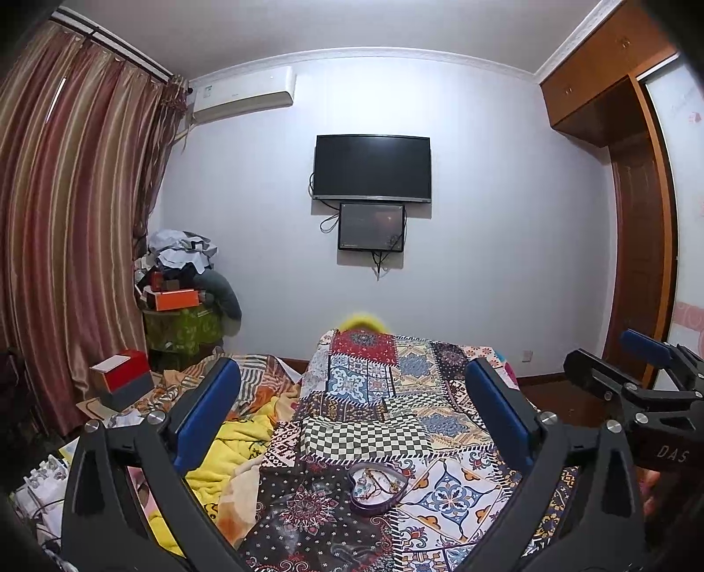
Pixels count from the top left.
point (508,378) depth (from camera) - 82.3 centimeters
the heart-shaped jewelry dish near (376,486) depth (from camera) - 34.4 centimeters
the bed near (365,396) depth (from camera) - 76.4 centimeters
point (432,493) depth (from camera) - 33.9 centimeters
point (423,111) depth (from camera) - 153.5 centimeters
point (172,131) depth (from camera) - 158.1 centimeters
